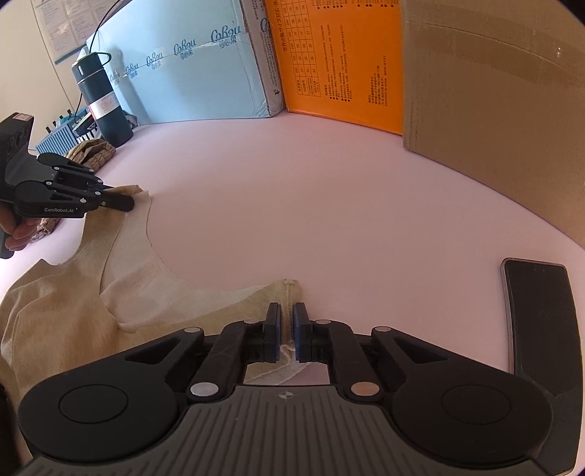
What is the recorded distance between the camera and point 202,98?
0.408m

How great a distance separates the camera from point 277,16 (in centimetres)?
26.9

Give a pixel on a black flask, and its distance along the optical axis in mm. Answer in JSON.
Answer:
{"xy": [102, 102], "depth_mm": 415}

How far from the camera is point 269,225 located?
23.0 centimetres

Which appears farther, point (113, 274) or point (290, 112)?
point (290, 112)

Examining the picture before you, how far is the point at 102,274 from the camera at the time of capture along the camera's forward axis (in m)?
0.227

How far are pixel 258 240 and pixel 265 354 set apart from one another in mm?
135

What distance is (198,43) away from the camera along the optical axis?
31.7 centimetres

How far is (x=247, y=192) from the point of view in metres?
0.268

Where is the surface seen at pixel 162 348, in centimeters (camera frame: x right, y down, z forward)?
(-3.8, 3.3, 7.5)

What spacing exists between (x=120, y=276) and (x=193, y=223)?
8.9cm

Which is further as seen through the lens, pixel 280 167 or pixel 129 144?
pixel 129 144

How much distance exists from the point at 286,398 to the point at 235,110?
1.426ft

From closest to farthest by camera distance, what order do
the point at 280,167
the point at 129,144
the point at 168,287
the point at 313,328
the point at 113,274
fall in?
the point at 313,328 → the point at 168,287 → the point at 113,274 → the point at 280,167 → the point at 129,144

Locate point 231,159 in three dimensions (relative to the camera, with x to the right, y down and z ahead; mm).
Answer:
(-64, -103, 321)

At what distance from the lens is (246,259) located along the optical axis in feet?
0.688

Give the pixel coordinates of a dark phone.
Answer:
[537, 311]

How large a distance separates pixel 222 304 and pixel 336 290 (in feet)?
0.249

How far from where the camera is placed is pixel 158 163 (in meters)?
0.367
